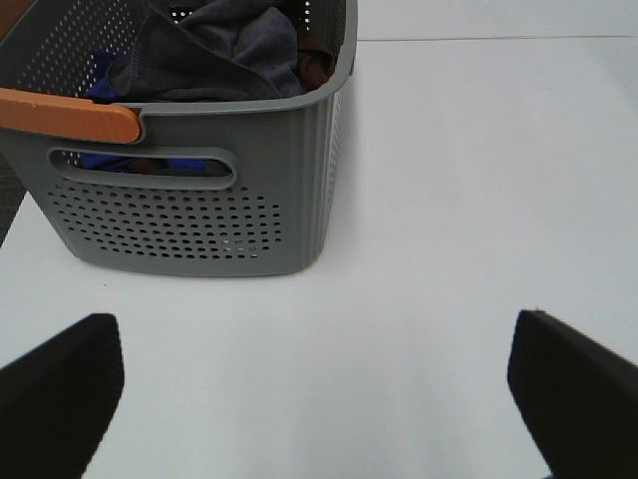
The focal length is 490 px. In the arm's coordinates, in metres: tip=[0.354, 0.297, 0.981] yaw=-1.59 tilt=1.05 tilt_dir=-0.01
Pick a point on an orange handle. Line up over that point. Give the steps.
Orange handle: at (65, 115)
Spot straight below the gripper: below the picture
Offset right in the picture ≈ -0.141 m
Offset up in the picture ≈ 0.170 m
Picture right, in the arm's axes = (cos(yaw), sin(yaw)) = (cos(-1.59), sin(-1.59)) = (-0.019, -1.000)
Picture up, in the arm's axes = (-sin(yaw), cos(yaw)) = (1.000, -0.019)
Move = offset right * picture right + offset up * picture up = -0.141 * (-0.019, -1.000) + 0.170 * (1.000, -0.019) = (0.173, 0.138) m
Target = tip + move = (0.354, 0.297) + (0.173, 0.138) = (0.527, 0.435) m
Distance to move = sqrt(0.173^2 + 0.138^2) = 0.221 m
Lined up before moving (within 0.02 m)? 0.221 >= 0.02, so no
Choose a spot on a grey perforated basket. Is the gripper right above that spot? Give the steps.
Grey perforated basket: at (199, 220)
Spot straight below the gripper: below the picture
Offset right in the picture ≈ -0.083 m
Offset up in the picture ≈ 0.176 m
Picture right, in the arm's axes = (cos(yaw), sin(yaw)) = (cos(-1.59), sin(-1.59)) = (-0.019, -1.000)
Picture up, in the arm's axes = (-sin(yaw), cos(yaw)) = (1.000, -0.019)
Move = offset right * picture right + offset up * picture up = -0.083 * (-0.019, -1.000) + 0.176 * (1.000, -0.019) = (0.178, 0.080) m
Target = tip + move = (0.354, 0.297) + (0.178, 0.080) = (0.532, 0.377) m
Distance to move = sqrt(0.178^2 + 0.080^2) = 0.195 m
Lined up (within 0.02 m)? 0.195 >= 0.02, so no
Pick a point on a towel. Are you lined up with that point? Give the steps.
Towel: at (214, 55)
Spot straight below the gripper: below the picture
Offset right in the picture ≈ -0.085 m
Offset up in the picture ≈ 0.320 m
Picture right, in the arm's axes = (cos(yaw), sin(yaw)) = (cos(-1.59), sin(-1.59)) = (-0.019, -1.000)
Picture up, in the arm's axes = (-sin(yaw), cos(yaw)) = (1.000, -0.019)
Move = offset right * picture right + offset up * picture up = -0.085 * (-0.019, -1.000) + 0.320 * (1.000, -0.019) = (0.322, 0.079) m
Target = tip + move = (0.354, 0.297) + (0.322, 0.079) = (0.676, 0.376) m
Distance to move = sqrt(0.322^2 + 0.079^2) = 0.332 m
Lined up (within 0.02 m)? 0.332 >= 0.02, so no
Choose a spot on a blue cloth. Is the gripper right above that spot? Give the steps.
Blue cloth: at (100, 90)
Spot straight below the gripper: below the picture
Offset right in the picture ≈ -0.206 m
Offset up in the picture ≈ 0.343 m
Picture right, in the arm's axes = (cos(yaw), sin(yaw)) = (cos(-1.59), sin(-1.59)) = (-0.019, -1.000)
Picture up, in the arm's axes = (-sin(yaw), cos(yaw)) = (1.000, -0.019)
Move = offset right * picture right + offset up * picture up = -0.206 * (-0.019, -1.000) + 0.343 * (1.000, -0.019) = (0.347, 0.199) m
Target = tip + move = (0.354, 0.297) + (0.347, 0.199) = (0.701, 0.496) m
Distance to move = sqrt(0.347^2 + 0.199^2) = 0.400 m
Lined up (within 0.02 m)? 0.400 >= 0.02, so no
